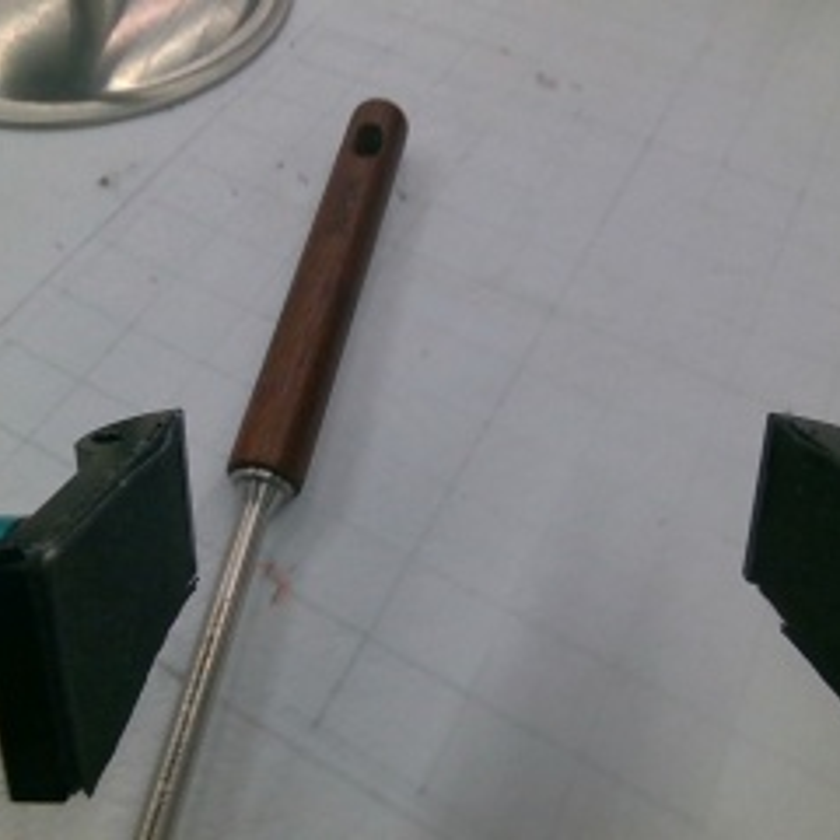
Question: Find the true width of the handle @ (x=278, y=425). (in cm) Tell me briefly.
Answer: To fit around the handle @ (x=278, y=425), the fingers should spread 1.5 cm.

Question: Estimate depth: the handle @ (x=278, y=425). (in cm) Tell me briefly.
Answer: The distance between the lens and the handle @ (x=278, y=425) is 16.5 cm.

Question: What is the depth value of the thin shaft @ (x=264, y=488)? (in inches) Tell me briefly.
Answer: Seen from the camera, the thin shaft @ (x=264, y=488) lies at a depth of 6.4 in.

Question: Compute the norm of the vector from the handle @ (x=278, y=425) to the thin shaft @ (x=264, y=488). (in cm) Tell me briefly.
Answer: Between the handle @ (x=278, y=425) and the thin shaft @ (x=264, y=488), the distance is 1.4 cm.

